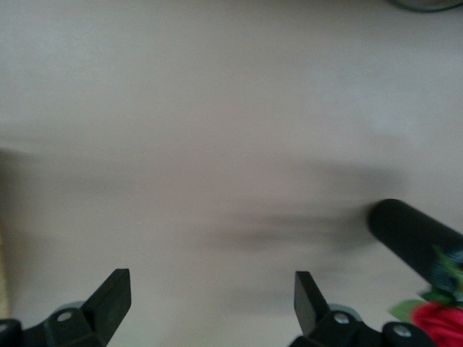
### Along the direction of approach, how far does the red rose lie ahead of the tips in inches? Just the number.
3

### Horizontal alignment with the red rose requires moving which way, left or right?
right

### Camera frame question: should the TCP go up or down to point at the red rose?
down

